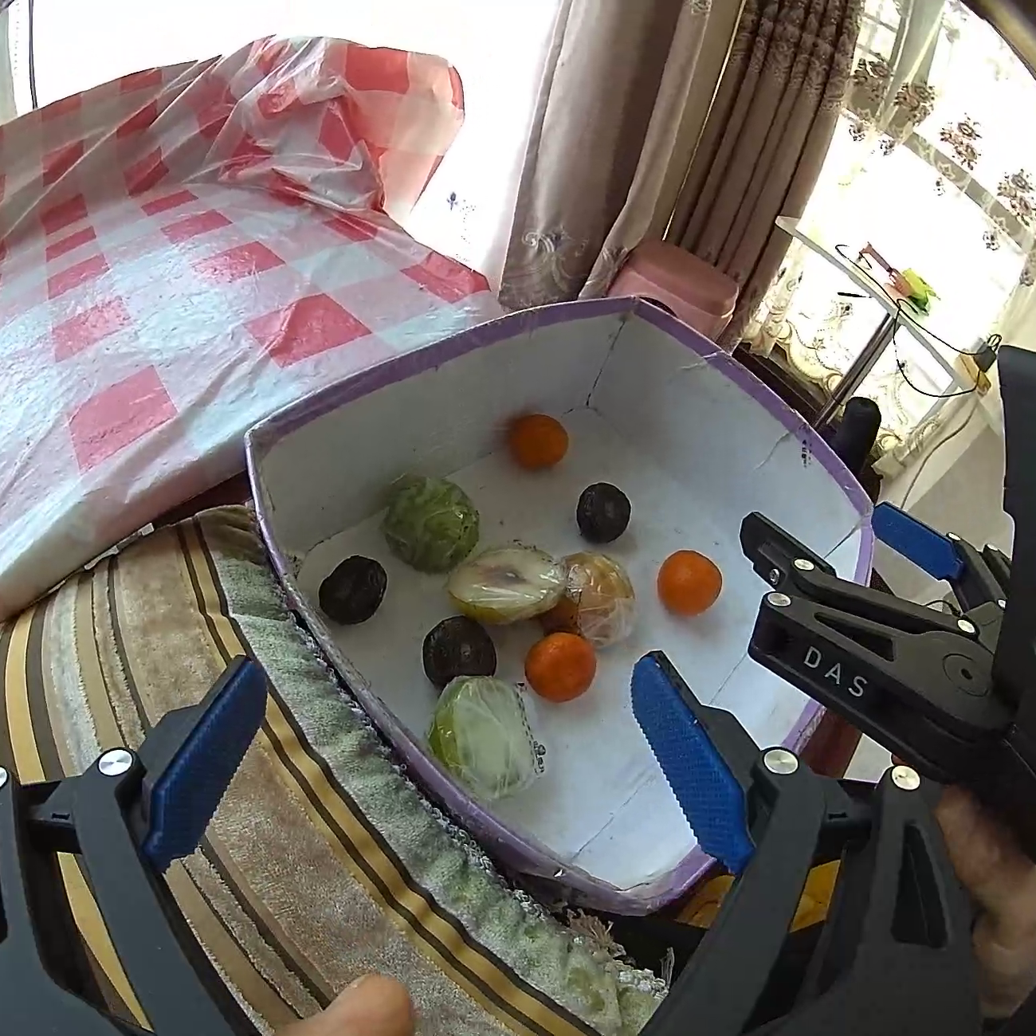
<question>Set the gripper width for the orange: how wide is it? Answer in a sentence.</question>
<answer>To grasp the orange, the gripper must open about 4.7 cm.</answer>
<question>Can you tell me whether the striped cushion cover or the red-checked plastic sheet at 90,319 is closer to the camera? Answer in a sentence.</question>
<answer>For the striped cushion cover versus the red-checked plastic sheet, closer to the camera is the striped cushion cover.</answer>
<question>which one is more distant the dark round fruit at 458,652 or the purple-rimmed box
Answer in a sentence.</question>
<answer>Of the dark round fruit at 458,652 and the purple-rimmed box, the one farther from the camera is the purple-rimmed box.</answer>
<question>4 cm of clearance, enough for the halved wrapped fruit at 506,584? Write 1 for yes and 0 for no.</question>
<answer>0</answer>
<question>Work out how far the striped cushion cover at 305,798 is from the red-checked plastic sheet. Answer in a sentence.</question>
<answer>The striped cushion cover and the red-checked plastic sheet are 31.9 cm apart.</answer>
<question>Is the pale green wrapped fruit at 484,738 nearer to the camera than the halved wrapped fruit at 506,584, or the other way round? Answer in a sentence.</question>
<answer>Of the halved wrapped fruit at 506,584 and the pale green wrapped fruit at 484,738, the shallower in depth is the pale green wrapped fruit.</answer>
